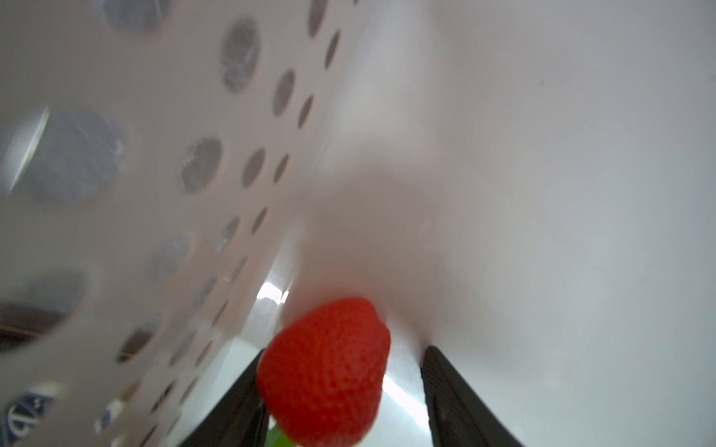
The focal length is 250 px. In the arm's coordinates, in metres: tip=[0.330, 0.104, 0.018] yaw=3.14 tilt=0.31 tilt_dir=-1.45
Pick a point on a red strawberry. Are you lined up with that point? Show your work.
Red strawberry: pixel (322, 367)
Where the gripper would land: (351, 361)
Offset right in the image ≈ -0.008 m
Offset up in the image ≈ 0.013 m, after correcting for the viewing angle (in raw pixels, the point is below the landing spot)
Image right, in the arm's axes = (cos(yaw), sin(yaw)) = (cos(3.14), sin(3.14)) = (-1.000, 0.002)
Image up, in the arm's axes = (-sin(yaw), cos(yaw)) = (-0.002, -1.000)
Move = offset right × image right + offset up × image up = -0.008 × (-1.000, 0.002) + 0.013 × (-0.002, -1.000) = (0.008, -0.013) m
Target = tip + move = (0.330, 0.104) + (0.008, -0.013) = (0.338, 0.091) m
Distance to move = √(0.008² + (-0.013)²) = 0.015 m
Lined up (within 0.02 m)? 0.015 < 0.02, so yes
